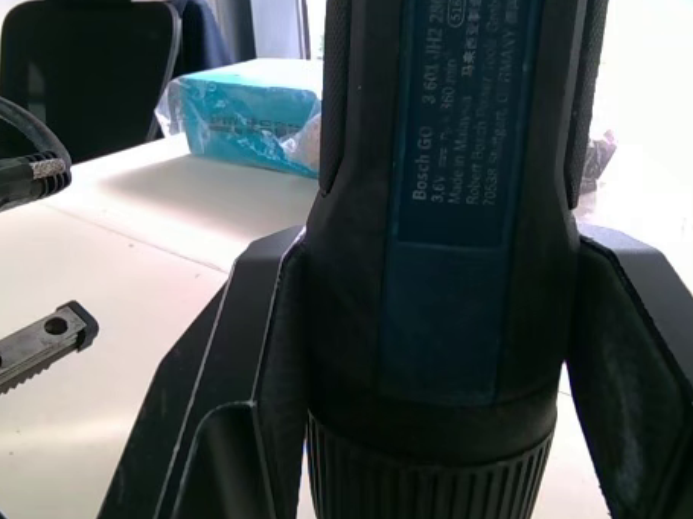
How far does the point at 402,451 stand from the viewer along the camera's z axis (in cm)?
8.0

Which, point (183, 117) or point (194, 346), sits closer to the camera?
point (194, 346)

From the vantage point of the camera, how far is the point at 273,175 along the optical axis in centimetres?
56.8

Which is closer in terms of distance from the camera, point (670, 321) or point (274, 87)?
point (670, 321)

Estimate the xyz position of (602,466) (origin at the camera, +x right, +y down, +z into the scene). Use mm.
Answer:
(31, 25, 74)

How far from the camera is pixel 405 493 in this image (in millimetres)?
82

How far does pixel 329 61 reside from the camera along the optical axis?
0.232ft

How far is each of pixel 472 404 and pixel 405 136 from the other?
0.035 metres

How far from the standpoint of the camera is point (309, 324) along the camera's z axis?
8.2cm

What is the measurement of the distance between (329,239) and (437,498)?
1.48 inches

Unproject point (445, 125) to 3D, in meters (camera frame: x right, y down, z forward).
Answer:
(0.011, -0.015, 0.066)

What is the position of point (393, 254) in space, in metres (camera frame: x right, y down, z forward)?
(0.006, -0.001, 0.073)

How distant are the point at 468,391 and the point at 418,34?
44 mm

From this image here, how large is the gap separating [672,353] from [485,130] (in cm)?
3.0

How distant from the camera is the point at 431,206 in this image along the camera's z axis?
7.0cm

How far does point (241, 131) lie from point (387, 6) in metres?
0.499

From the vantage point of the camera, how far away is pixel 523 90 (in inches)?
2.53

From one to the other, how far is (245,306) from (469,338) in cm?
2.8

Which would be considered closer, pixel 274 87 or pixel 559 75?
pixel 559 75

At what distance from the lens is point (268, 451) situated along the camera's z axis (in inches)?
2.56

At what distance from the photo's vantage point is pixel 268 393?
6.5 centimetres
